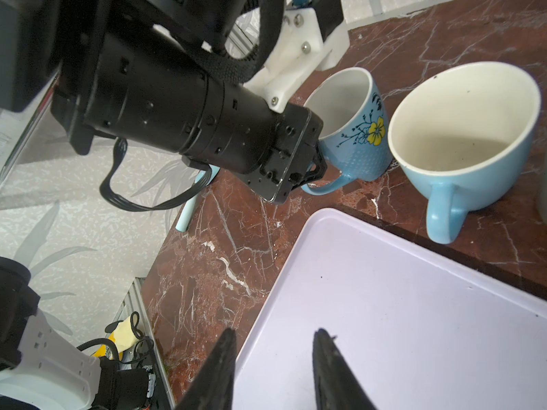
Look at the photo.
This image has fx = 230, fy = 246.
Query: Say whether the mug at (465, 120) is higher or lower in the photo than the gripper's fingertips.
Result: higher
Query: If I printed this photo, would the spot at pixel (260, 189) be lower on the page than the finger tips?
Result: no
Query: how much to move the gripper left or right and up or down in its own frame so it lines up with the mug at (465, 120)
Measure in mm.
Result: 173mm to the right; 60mm up
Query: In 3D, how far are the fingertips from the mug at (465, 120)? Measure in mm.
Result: 236mm
